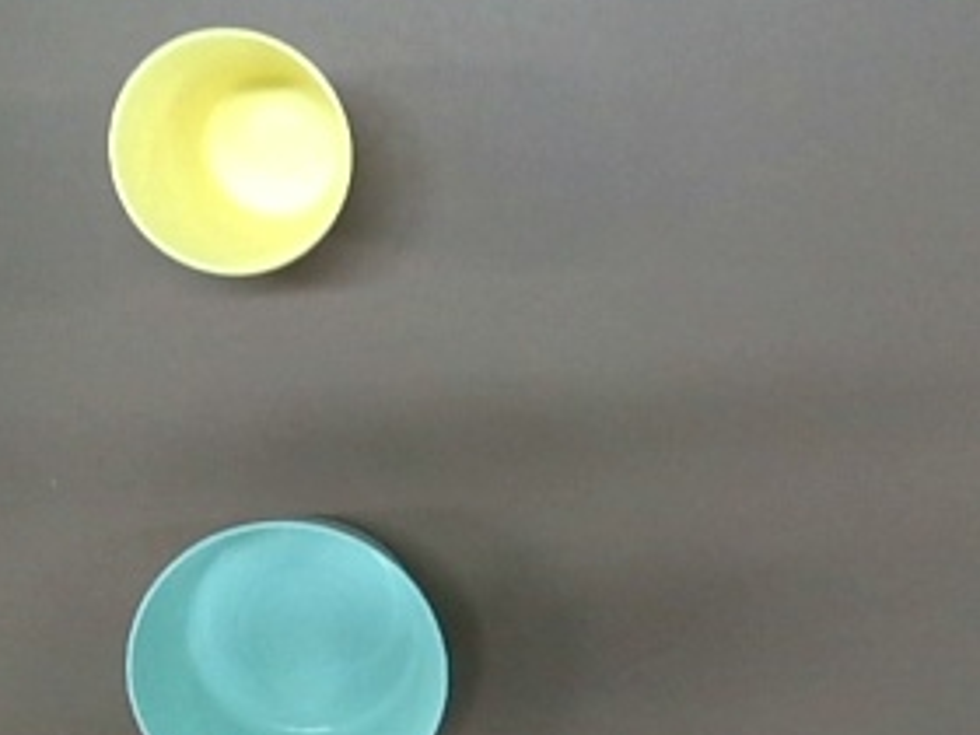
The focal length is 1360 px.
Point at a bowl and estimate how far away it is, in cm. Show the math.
Pixel: (288, 670)
Opposite edges: (127, 673), (449, 673)
Apparent span = 449 - 127 = 322 px
Real span ≈ 12.4 cm
Depth = focal length * real span / apparent span = 1360 * 12.4 / 322 = 52.4 cm
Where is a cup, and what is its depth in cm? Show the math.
Pixel: (236, 159)
Opposite edges: (110, 152), (355, 152)
Apparent span = 355 - 110 = 245 px
Real span ≈ 8.7 cm
Depth = focal length * real span / apparent span = 1360 * 8.7 / 245 = 48.3 cm
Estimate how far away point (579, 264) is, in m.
0.52
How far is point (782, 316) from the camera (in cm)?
52.3
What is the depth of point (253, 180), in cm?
50.2
